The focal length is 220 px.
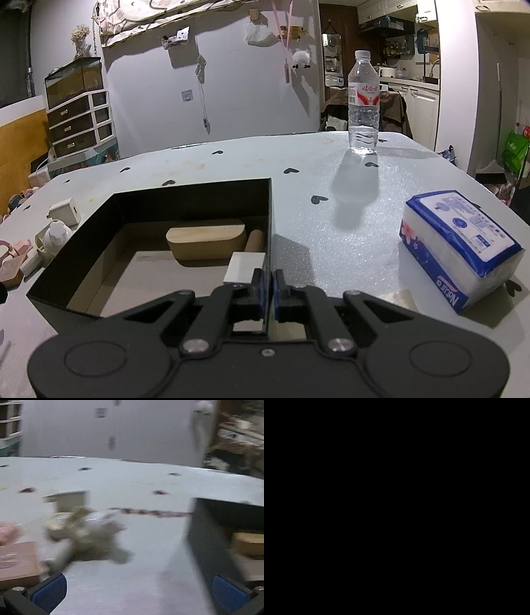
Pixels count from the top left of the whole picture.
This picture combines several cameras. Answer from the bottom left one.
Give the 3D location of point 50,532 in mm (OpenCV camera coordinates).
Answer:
(-113, 32, 291)

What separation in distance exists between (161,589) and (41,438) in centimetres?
120.8

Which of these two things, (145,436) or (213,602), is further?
(145,436)

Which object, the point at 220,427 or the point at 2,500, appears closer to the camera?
the point at 2,500

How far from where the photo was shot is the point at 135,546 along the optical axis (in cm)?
30.3

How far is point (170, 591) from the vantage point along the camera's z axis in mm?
233

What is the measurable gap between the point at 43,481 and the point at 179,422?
0.97 metres

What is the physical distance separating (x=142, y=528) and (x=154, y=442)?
1.01 metres

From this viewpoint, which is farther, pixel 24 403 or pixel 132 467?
pixel 24 403

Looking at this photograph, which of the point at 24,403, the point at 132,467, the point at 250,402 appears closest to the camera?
the point at 132,467

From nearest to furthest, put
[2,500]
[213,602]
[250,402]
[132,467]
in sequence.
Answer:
[213,602] → [2,500] → [132,467] → [250,402]

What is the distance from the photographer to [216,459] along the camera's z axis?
1.28m

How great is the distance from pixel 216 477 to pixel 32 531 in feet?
1.90

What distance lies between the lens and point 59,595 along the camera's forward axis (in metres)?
0.11

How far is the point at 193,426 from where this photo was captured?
1228mm

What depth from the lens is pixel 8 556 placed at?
22.5cm

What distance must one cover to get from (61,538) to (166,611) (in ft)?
0.56

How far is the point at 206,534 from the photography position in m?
0.25

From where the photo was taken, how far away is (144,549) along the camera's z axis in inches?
11.78

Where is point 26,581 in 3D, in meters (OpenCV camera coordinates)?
(-0.111, 0.074, 0.203)

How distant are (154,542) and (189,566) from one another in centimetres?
6.6

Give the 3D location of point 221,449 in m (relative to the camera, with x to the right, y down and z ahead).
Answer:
(0.529, -0.354, 1.230)

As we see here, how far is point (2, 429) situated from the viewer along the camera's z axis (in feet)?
3.05
